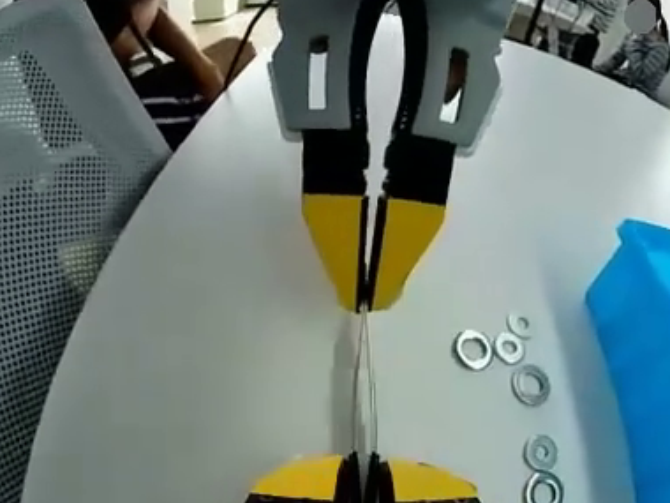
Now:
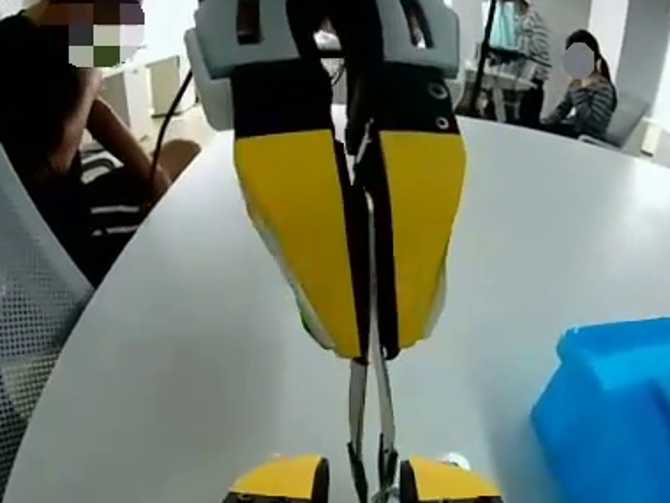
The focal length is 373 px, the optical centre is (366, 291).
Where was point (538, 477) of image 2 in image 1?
[590, 349]
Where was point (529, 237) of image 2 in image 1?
[585, 157]
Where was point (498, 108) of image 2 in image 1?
[551, 47]
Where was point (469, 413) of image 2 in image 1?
[535, 283]
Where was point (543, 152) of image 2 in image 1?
[595, 91]
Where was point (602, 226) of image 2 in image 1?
[648, 166]
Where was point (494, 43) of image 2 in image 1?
out of view
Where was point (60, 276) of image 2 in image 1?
[140, 135]
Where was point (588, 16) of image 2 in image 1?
out of view
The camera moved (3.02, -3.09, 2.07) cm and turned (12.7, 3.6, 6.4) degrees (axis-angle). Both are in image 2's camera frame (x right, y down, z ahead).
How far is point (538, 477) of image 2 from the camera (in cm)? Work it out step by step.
In image 1: (590, 349)
Lens distortion: too large to triangulate
Depth ≈ 14.1 cm
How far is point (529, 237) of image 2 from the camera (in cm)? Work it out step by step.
In image 1: (585, 157)
Lens distortion: too large to triangulate
Depth ≈ 30.6 cm
